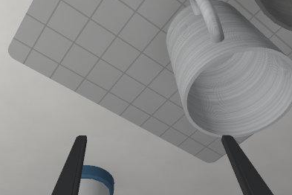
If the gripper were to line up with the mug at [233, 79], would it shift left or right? Right
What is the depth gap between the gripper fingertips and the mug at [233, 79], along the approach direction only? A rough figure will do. 130 millimeters
